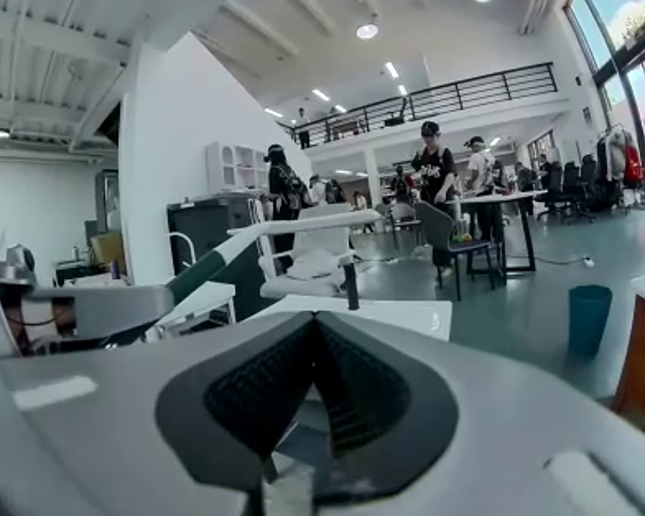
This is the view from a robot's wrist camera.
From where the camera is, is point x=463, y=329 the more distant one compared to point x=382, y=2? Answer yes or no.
no
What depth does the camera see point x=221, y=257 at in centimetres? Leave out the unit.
23
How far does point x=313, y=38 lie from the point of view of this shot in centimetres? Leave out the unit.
516
